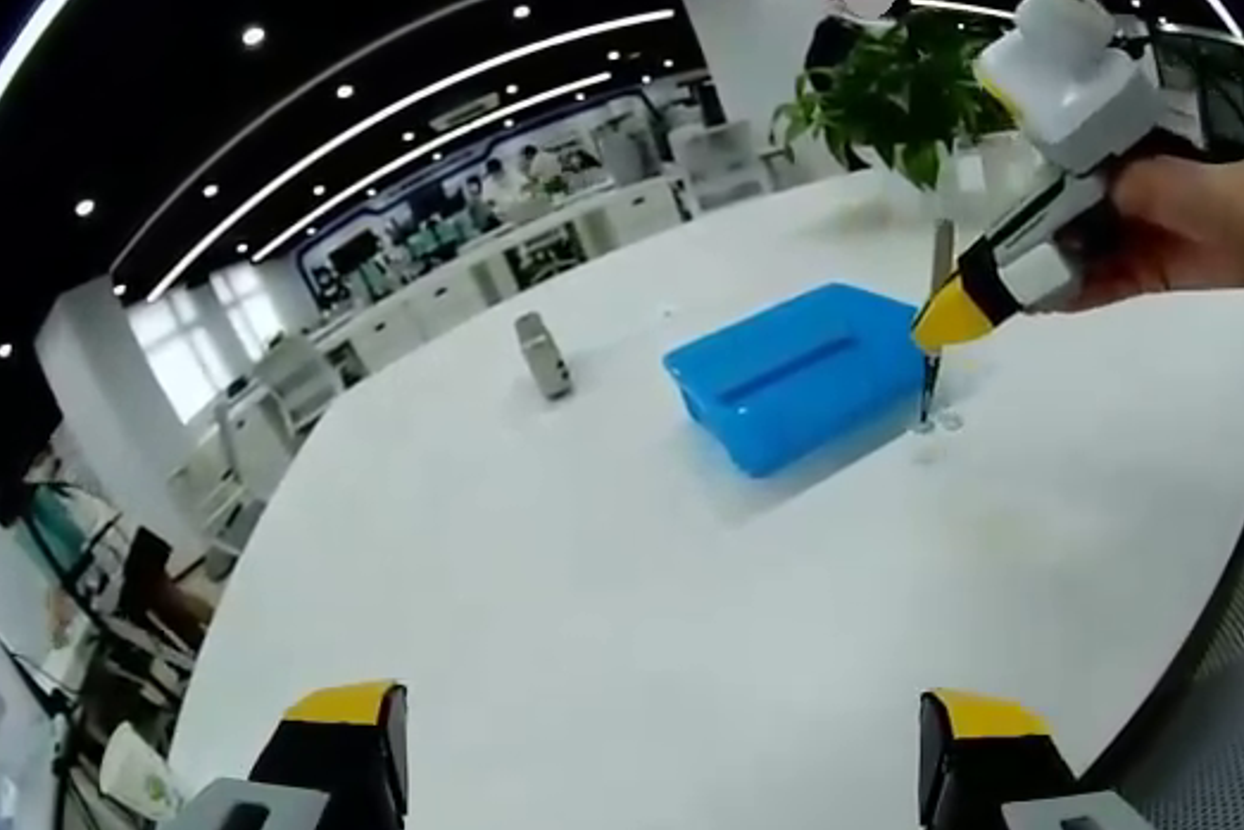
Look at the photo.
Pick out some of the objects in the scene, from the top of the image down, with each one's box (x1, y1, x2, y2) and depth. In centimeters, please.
green potted plant: [773, 10, 1011, 190]; 46.3 cm
white cabinet: [604, 178, 683, 247]; 253.2 cm
computer monitor: [409, 181, 464, 224]; 437.7 cm
computer monitor: [328, 231, 381, 276]; 438.9 cm
white cabinet: [407, 269, 485, 340]; 241.8 cm
blue plastic box: [664, 283, 923, 478]; 38.3 cm
white cabinet: [345, 297, 423, 373]; 237.3 cm
gray metal object: [516, 312, 573, 400]; 48.9 cm
gray office chair: [255, 335, 343, 449]; 227.7 cm

